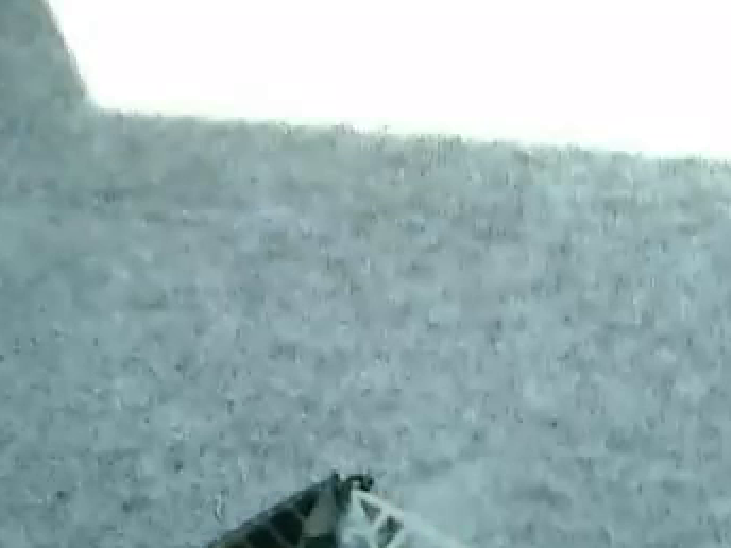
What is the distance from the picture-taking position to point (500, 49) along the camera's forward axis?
0.26 m

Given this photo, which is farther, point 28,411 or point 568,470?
point 28,411

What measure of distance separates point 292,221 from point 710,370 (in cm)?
10.6

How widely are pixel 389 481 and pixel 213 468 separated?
4.1 cm

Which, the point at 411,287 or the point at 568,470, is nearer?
the point at 568,470

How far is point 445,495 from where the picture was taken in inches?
7.92

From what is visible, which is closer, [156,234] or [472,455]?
[472,455]

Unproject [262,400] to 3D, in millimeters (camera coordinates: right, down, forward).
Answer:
(-24, 29, 220)

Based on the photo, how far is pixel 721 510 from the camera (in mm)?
190

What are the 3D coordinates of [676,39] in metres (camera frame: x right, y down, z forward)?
(0.079, -0.059, 0.250)

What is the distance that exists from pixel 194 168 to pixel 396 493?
10.5cm

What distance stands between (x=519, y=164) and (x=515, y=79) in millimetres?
26

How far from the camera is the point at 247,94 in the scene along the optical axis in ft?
0.87

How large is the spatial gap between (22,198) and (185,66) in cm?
5.8

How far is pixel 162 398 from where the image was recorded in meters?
0.23

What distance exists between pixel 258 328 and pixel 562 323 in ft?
0.23

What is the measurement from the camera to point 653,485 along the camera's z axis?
0.20 meters

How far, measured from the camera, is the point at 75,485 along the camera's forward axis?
218 millimetres

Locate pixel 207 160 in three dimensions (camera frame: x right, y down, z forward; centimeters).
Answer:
(-4.2, -3.0, 25.7)

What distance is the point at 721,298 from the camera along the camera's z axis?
0.21 metres

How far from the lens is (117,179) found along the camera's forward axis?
0.26 m
